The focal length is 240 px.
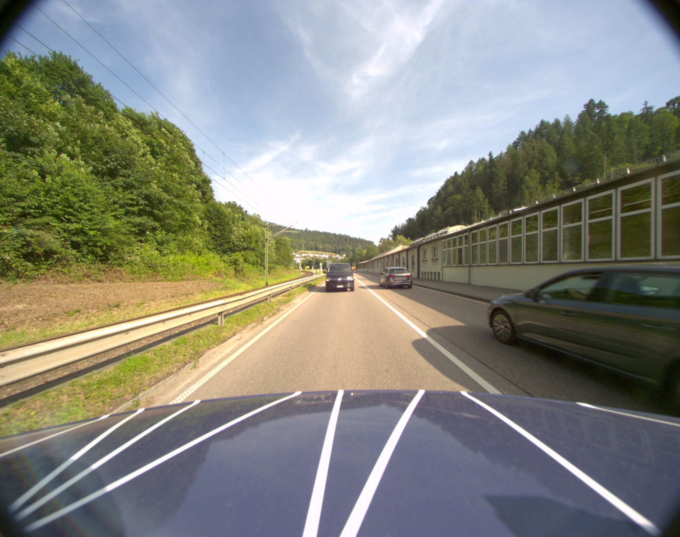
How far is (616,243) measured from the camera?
783cm

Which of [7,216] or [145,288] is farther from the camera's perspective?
[145,288]

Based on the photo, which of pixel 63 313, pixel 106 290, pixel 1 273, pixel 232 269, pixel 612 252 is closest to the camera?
pixel 612 252

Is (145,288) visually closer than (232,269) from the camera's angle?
Yes

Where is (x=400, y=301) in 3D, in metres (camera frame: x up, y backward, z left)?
(-1.38, -10.75, -2.66)

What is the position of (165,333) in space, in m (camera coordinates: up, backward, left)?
(-1.05, -4.03, 2.98)

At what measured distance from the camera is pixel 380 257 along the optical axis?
58627 millimetres

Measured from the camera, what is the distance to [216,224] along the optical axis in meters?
42.5

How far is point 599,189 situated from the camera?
27.6 feet

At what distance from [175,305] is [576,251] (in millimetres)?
20557

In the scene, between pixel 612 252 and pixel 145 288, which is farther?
pixel 145 288

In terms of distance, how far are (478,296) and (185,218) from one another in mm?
29179

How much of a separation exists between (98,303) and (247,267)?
28.6m

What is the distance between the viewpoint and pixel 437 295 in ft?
40.5

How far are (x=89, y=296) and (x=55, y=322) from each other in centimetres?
276

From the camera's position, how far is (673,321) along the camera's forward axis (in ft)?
7.02

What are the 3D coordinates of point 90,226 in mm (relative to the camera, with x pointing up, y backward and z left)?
(2526, -13650, 14318)

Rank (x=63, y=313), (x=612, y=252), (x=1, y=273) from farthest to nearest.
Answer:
(x=1, y=273) → (x=63, y=313) → (x=612, y=252)

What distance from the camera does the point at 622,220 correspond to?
773cm

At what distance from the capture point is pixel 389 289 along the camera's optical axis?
53.7 ft

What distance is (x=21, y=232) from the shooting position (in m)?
10.8

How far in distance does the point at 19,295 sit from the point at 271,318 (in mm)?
10582

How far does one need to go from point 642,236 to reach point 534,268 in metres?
4.23
